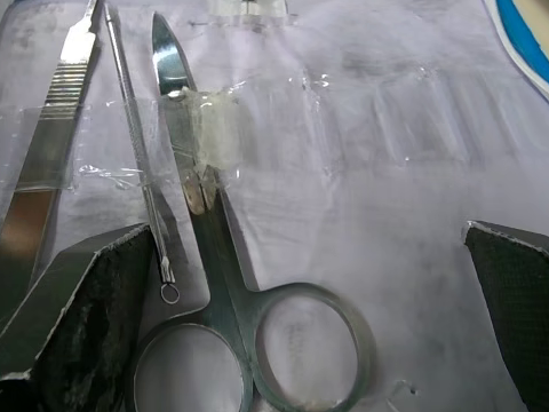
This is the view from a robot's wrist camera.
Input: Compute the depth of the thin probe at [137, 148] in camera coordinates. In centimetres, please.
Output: Somewhere near 11.3 centimetres.
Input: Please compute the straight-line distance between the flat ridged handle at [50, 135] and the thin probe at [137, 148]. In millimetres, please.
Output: Roughly 24 millimetres.
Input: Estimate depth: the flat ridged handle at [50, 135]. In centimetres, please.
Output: 11.5 centimetres from the camera.
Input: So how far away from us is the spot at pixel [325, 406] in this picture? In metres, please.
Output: 0.084 metres from the camera.
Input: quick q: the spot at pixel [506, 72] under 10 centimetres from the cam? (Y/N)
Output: N
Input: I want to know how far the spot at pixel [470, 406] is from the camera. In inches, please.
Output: Estimated at 3.3 inches.
